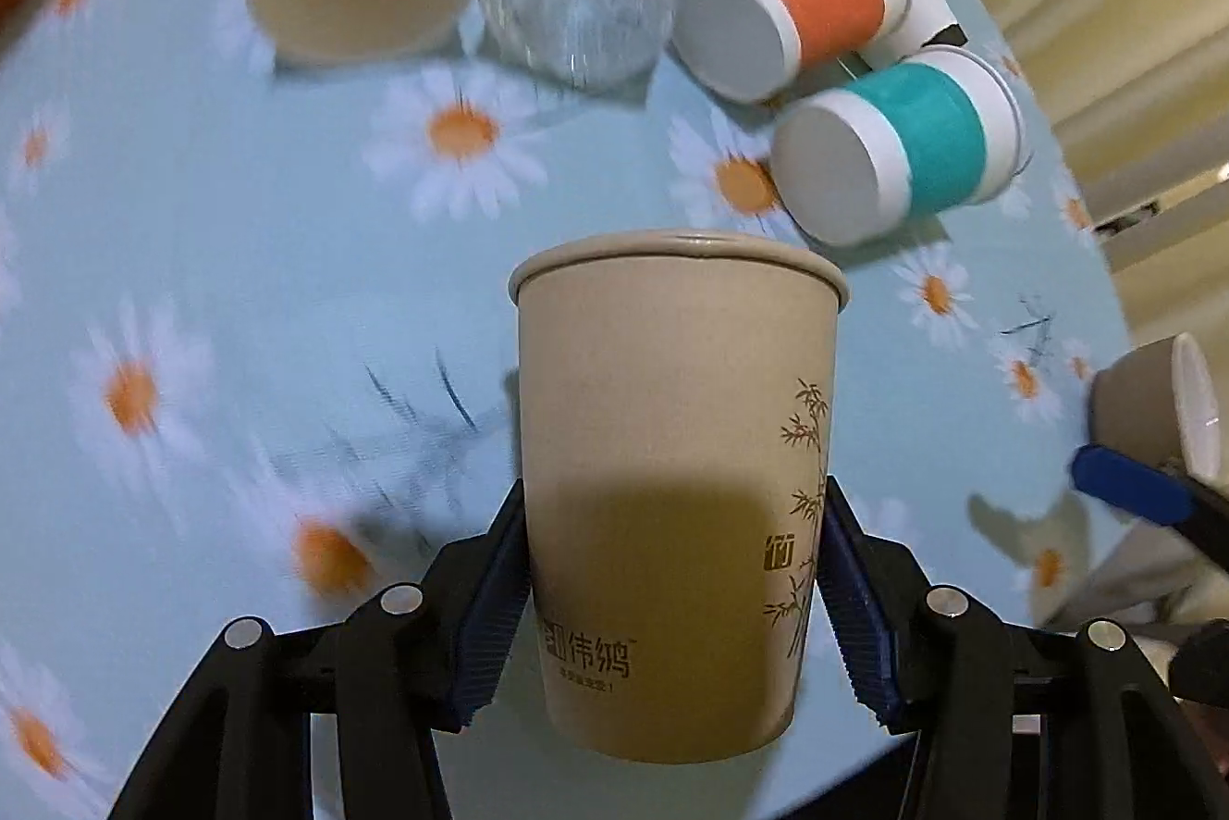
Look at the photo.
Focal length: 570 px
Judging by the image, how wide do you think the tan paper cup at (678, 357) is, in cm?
5.2
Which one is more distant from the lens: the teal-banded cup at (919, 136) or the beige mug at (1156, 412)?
beige mug
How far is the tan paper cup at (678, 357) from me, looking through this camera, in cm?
8.4
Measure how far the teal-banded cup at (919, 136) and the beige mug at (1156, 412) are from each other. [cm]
21.3
